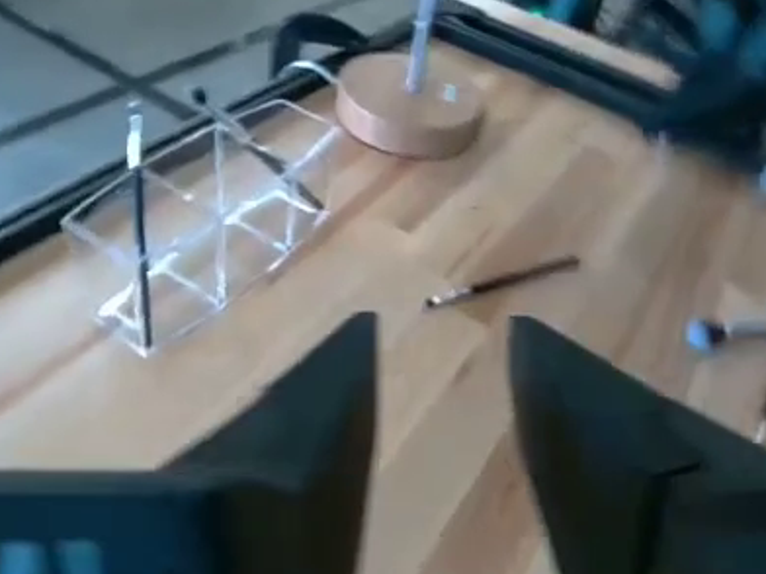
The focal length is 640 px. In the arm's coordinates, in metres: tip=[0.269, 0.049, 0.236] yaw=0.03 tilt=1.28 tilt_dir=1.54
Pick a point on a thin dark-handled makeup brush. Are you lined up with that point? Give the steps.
Thin dark-handled makeup brush: pixel (569, 262)
Where the gripper would land, going straight down: below the picture
Offset right in the picture: about 0.166 m
Offset up in the picture: about 0.309 m
Picture right, in the arm's axes = (cos(yaw), sin(yaw)) = (cos(0.03), sin(0.03)) = (1.000, 0.030)
Picture up, in the arm's axes = (-sin(yaw), cos(yaw)) = (-0.030, 1.000)
Move = offset right * picture right + offset up * picture up = 0.166 * (1.000, 0.030) + 0.309 * (-0.030, 1.000) = (0.157, 0.314) m
Target = tip + move = (0.269, 0.049) + (0.157, 0.314) = (0.426, 0.363) m
Length of the move = sqrt(0.157^2 + 0.314^2) = 0.351 m
Lined up (within 0.02 m)? 0.351 >= 0.02, so no
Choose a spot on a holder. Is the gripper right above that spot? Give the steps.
Holder: pixel (233, 213)
Where the gripper would land, going straight down: below the picture
Offset right in the picture: about -0.095 m
Offset up in the picture: about 0.314 m
Picture right, in the arm's axes = (cos(yaw), sin(yaw)) = (cos(0.03), sin(0.03)) = (1.000, 0.030)
Picture up, in the arm's axes = (-sin(yaw), cos(yaw)) = (-0.030, 1.000)
Move = offset right * picture right + offset up * picture up = -0.095 * (1.000, 0.030) + 0.314 * (-0.030, 1.000) = (-0.104, 0.311) m
Target = tip + move = (0.269, 0.049) + (-0.104, 0.311) = (0.165, 0.360) m
Length of the move = sqrt((-0.104)^2 + 0.311^2) = 0.328 m
Lined up (within 0.02 m)? 0.328 >= 0.02, so no
